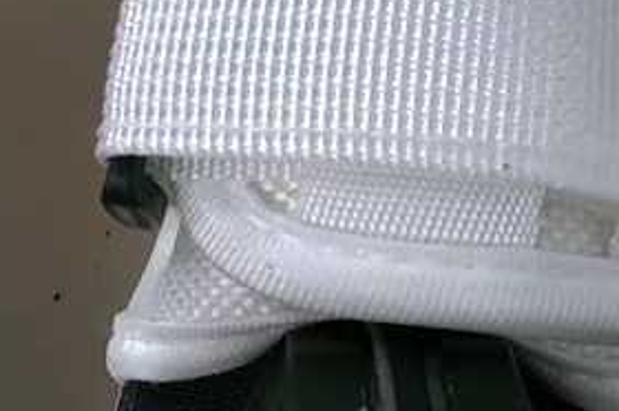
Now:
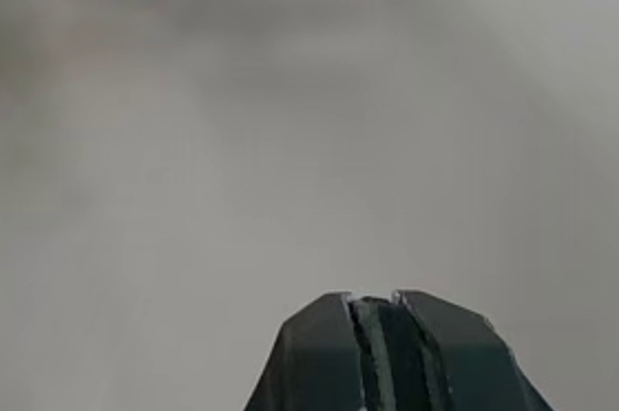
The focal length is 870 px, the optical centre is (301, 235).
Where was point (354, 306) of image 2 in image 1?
on the gripper
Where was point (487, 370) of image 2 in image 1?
on the gripper
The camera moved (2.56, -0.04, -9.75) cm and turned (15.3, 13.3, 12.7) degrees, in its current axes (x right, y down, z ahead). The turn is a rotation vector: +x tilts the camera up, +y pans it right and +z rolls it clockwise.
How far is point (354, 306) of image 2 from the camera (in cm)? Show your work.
Match in image 1: it moves with the camera, so can't triangulate
Depth: about 8.0 cm
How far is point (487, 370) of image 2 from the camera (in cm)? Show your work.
Match in image 1: it moves with the camera, so can't triangulate
Depth: about 7.2 cm
